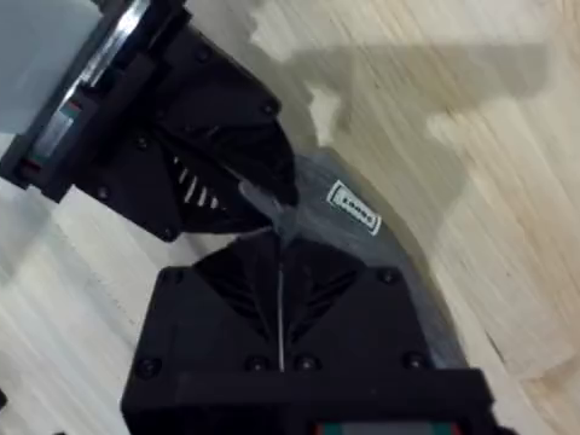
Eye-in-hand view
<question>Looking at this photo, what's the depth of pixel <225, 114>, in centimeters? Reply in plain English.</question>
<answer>The camera is 18.9 cm from pixel <225, 114>.</answer>
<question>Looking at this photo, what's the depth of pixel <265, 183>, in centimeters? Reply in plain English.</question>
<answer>The camera is 21.9 cm from pixel <265, 183>.</answer>
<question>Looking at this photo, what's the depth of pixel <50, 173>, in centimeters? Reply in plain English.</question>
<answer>The camera is 17.1 cm from pixel <50, 173>.</answer>
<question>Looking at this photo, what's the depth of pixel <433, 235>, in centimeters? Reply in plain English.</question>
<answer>The camera is 30.9 cm from pixel <433, 235>.</answer>
